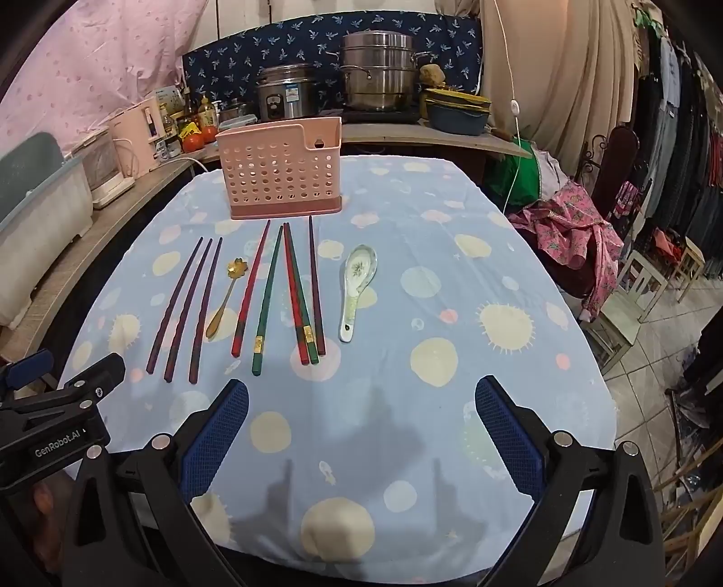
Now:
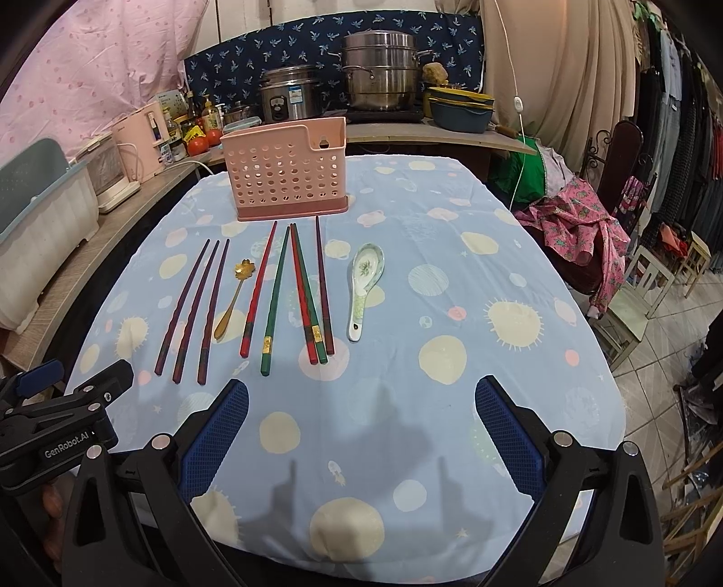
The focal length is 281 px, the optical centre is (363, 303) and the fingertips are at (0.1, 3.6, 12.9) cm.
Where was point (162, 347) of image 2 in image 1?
[154, 345]
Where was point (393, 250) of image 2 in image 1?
[386, 252]
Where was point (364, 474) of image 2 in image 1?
[355, 474]
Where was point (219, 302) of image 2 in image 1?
[211, 301]
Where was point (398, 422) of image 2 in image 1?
[390, 423]
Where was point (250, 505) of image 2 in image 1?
[242, 504]
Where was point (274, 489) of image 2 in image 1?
[269, 489]
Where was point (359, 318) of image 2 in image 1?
[351, 319]
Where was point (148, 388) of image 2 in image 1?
[140, 386]
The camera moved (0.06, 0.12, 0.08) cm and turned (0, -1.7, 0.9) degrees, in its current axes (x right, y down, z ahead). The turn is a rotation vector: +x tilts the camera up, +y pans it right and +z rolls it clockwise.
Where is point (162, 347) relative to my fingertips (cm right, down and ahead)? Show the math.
Match in image 1: (154, 345)
Lens distortion: too large to triangulate
Depth by eye ≈ 25.2 cm
Right of the camera ≈ -22.5 cm
Down from the camera ≈ 4.9 cm
Offset = (right, down, depth) - fingertips = (-22.5, 4.9, 25.2) - (0.1, 3.6, 12.9) = (-22.6, 1.3, 12.3) cm
Would closing now pinch that exact spot? no
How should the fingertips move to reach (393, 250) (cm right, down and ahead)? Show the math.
Match in image 1: (386, 252)
Lens distortion: small
Without the rotation = (386, 252) rotated by (0, 1.7, -0.9) degrees = (394, 251)
Shift in x = 394 - 393 = 1 px, too small to triangulate
Depth by eye ≈ 34.3 cm
Right of the camera ≈ 3.8 cm
Down from the camera ≈ -6.6 cm
Offset = (right, down, depth) - fingertips = (3.8, -6.6, 34.3) - (0.1, 3.6, 12.9) = (3.7, -10.2, 21.4) cm
Would closing now pinch that exact spot? no
